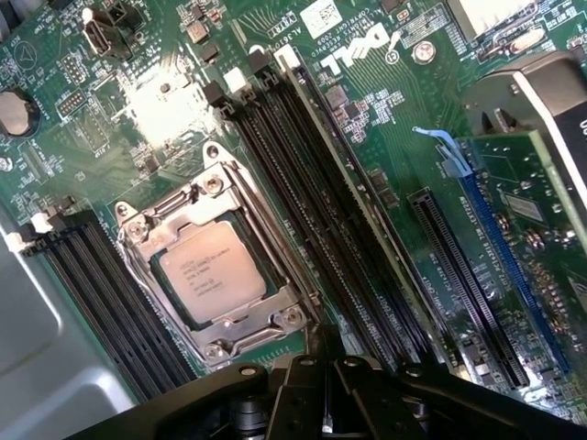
Relative to the camera, pixel <225, 384> sits at a depth of 9.4 centimeters.
The 3D distance between pixel <184, 375> and pixel <127, 159> comes to 11.4 centimeters.
The z-distance from the camera to pixel <127, 159> is 17.0 centimeters.
